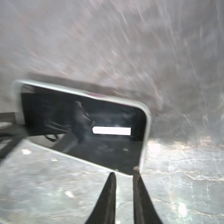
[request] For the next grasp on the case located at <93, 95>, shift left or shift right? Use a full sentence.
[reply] The lateral correction needed for the case located at <93, 95> is to the left.
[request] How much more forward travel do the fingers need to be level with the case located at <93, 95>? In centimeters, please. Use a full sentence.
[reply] The case located at <93, 95> lies ahead of the gripper tips, along the gripper axis, by 5.8 centimeters.
